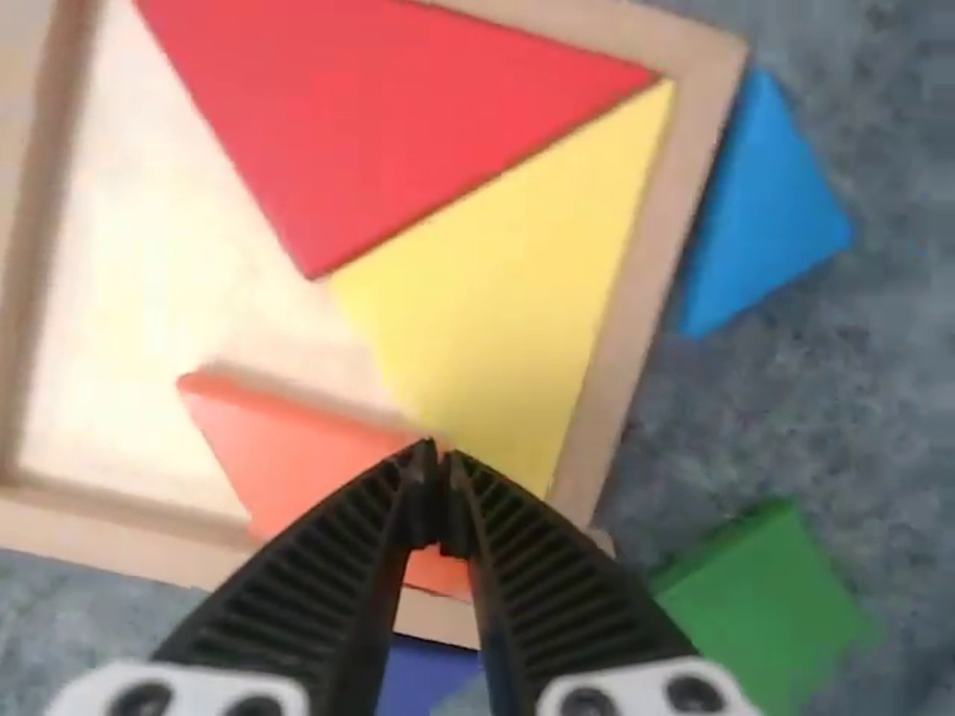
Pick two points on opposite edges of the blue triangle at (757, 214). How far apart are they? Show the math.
True size: about 2.5 cm
Edge pixels: (707, 197), (847, 244)
Size in pixels = sqrt((847 - 707)^2 + (244 - 197)^2) = 148 px
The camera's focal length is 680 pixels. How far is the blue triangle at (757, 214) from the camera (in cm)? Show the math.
Depth = focal length * true size / size in pixels = 680 * 2.5 / 148 = 11.5 cm
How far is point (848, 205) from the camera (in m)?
0.126
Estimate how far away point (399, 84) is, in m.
0.112
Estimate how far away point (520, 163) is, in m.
0.114
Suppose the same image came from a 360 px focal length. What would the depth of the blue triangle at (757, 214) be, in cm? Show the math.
Depth = focal length * true size / size in pixels = 360 * 2.5 / 148 = 6.1 cm
